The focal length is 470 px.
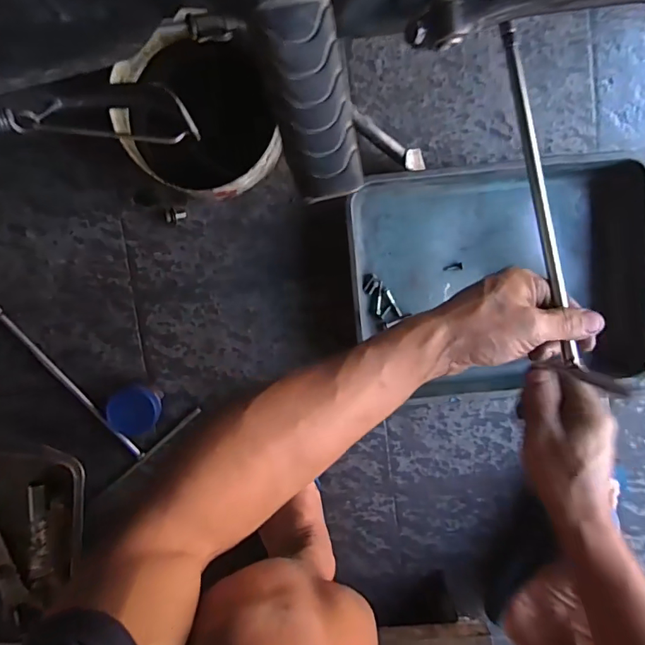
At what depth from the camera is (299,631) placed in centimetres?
23.2

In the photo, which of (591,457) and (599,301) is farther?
(599,301)

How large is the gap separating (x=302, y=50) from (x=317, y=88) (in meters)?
0.015

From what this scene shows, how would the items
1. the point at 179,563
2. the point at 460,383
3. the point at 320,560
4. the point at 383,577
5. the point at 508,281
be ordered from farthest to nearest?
the point at 383,577 > the point at 460,383 > the point at 320,560 > the point at 508,281 > the point at 179,563

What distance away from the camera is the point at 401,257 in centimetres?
58.4

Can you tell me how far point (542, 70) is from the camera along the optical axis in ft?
1.852

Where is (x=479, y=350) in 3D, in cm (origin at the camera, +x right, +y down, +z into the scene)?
(11.3, 2.0, 34.1)

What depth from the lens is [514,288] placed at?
0.351m

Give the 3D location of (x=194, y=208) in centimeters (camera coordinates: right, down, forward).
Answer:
(-15.7, -14.0, 56.3)

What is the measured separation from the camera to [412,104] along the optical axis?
1.846 feet

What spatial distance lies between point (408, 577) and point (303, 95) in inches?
25.08

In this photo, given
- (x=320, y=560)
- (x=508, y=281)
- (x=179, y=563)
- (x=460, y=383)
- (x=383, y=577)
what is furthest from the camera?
(x=383, y=577)

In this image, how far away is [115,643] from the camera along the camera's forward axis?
21.6cm

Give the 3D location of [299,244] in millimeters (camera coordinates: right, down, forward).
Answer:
(-30, -97, 576)

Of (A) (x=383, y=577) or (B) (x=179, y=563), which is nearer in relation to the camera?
(B) (x=179, y=563)

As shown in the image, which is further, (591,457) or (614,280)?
(614,280)

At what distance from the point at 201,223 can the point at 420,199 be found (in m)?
0.272

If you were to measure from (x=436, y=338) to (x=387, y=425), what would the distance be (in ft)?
0.985

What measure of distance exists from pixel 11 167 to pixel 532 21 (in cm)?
64.8

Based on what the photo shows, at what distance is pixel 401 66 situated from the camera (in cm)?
55.6

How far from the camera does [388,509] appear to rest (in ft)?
2.070

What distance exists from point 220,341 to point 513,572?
486mm

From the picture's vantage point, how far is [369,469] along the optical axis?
24.51 inches
